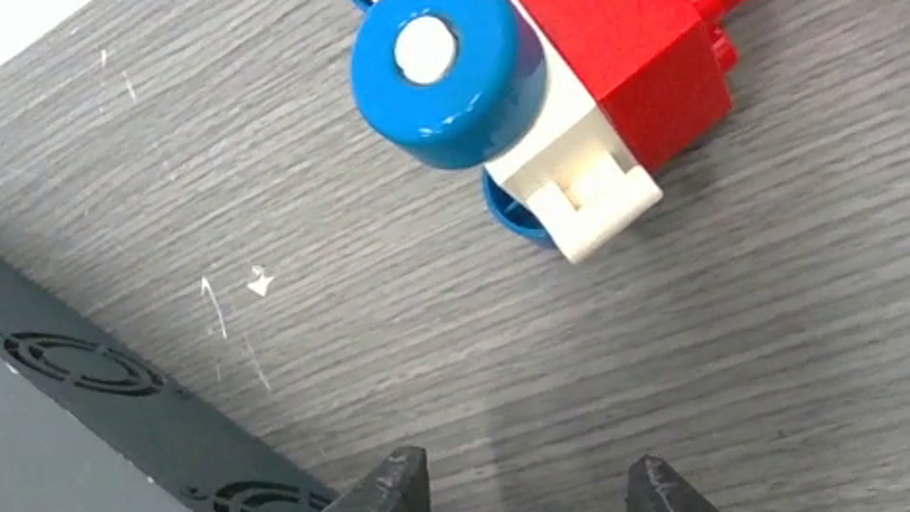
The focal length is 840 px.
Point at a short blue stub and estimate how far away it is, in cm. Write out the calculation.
Pixel: (458, 118)
Endpoints: (383, 134), (512, 5)
Size in the image = √((512 - 383)² + (134 - 5)²) = 182 px
Real size ≈ 2.5 cm
Depth = focal length × real size / size in the image = 840 × 2.5 / 182 = 11.5 cm
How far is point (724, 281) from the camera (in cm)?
15.7
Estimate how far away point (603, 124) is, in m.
0.125
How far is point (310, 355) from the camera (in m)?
0.200
